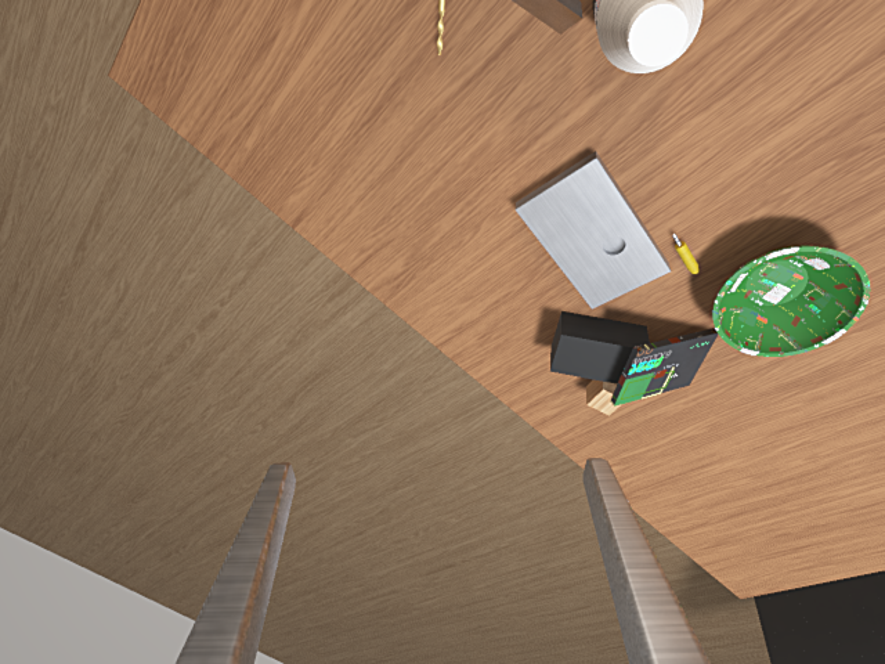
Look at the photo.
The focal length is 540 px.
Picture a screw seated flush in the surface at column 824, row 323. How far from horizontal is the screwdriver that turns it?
37°
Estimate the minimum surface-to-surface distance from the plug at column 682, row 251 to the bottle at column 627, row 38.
7 inches
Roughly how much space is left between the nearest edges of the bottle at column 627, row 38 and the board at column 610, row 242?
4 inches
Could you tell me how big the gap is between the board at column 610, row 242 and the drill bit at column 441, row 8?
6 inches
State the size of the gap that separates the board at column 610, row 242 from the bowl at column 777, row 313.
2 inches
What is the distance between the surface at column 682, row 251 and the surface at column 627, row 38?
10 inches
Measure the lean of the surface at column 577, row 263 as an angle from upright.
90°
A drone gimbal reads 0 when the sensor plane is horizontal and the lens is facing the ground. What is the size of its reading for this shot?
41°
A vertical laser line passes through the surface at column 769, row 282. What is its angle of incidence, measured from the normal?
0°
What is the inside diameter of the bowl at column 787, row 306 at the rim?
5 inches
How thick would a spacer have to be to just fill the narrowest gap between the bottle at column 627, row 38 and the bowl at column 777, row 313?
8 inches
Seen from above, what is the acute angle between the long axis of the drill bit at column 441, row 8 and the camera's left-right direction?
87°
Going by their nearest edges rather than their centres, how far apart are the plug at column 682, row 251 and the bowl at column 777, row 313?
1 inch
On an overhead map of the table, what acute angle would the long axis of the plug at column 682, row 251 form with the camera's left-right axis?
51°
